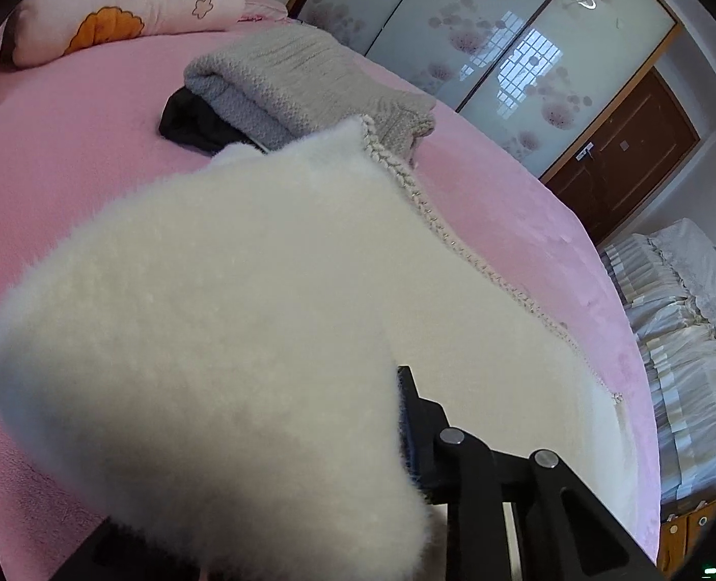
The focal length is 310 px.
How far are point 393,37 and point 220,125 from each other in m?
1.951

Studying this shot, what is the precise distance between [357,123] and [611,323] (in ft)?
2.437

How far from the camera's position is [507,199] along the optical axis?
0.653 m

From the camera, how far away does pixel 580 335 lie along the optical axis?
1.381ft

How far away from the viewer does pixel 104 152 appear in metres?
0.188

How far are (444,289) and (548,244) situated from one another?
55.7 centimetres

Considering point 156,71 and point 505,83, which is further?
point 505,83

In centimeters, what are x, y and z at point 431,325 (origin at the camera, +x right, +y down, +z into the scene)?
(4.5, 2.2, 18.8)

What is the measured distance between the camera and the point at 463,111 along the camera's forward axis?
5.525 ft

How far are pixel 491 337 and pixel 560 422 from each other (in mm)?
104

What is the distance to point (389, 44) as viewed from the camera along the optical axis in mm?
1538

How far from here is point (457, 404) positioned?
6.59 inches

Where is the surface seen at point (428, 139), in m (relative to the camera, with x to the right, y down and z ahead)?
(0.154, -0.333, 0.621)

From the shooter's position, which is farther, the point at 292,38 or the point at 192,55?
the point at 192,55

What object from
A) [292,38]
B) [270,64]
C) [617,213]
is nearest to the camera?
[270,64]

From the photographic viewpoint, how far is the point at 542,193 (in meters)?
1.029

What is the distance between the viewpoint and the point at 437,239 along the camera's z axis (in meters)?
0.247

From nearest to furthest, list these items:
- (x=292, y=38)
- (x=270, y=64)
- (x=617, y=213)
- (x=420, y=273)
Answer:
(x=420, y=273) < (x=270, y=64) < (x=292, y=38) < (x=617, y=213)

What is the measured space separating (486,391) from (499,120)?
2.023 metres

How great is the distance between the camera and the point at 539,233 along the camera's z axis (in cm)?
63.3

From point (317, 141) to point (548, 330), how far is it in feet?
0.881

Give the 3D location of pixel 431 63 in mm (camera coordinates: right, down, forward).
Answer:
(457, -1421, 1546)

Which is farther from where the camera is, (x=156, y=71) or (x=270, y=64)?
(x=156, y=71)
